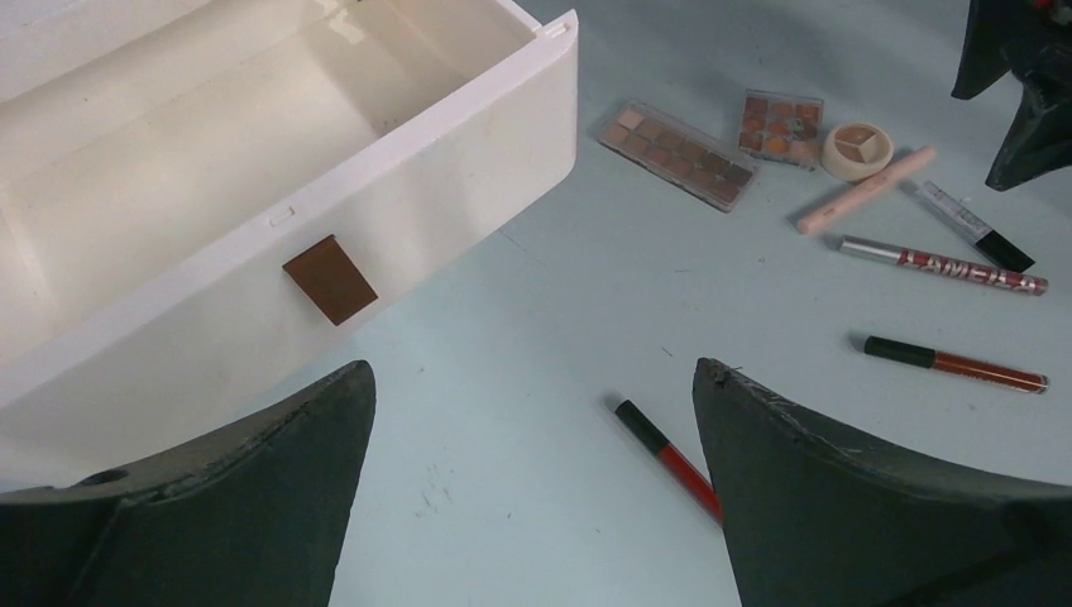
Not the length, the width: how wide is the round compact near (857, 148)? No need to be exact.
roughly 51 millimeters
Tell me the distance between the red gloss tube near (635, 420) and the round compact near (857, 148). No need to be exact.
roughly 285 millimeters
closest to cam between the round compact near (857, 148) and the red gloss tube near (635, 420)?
the red gloss tube
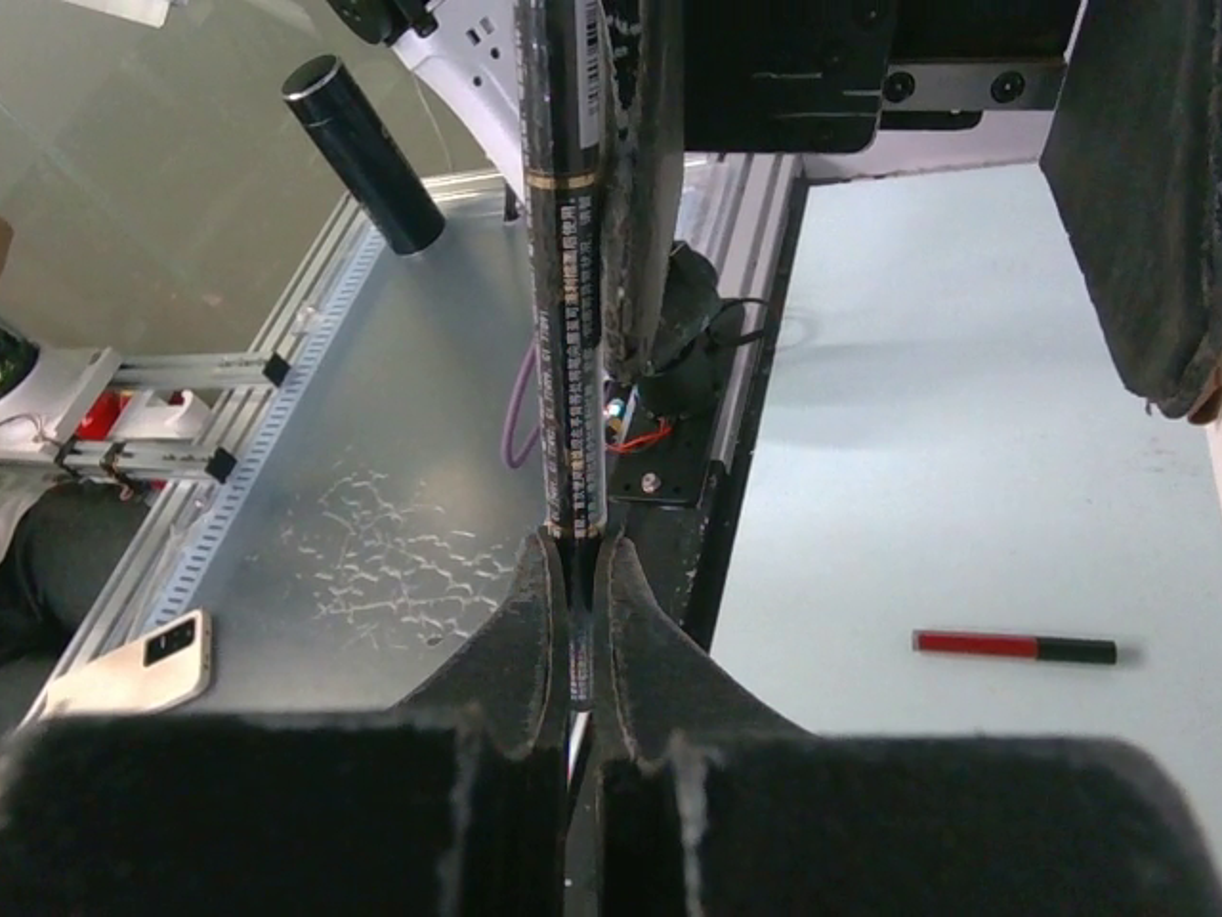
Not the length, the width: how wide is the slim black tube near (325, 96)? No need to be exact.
roughly 64 millimeters
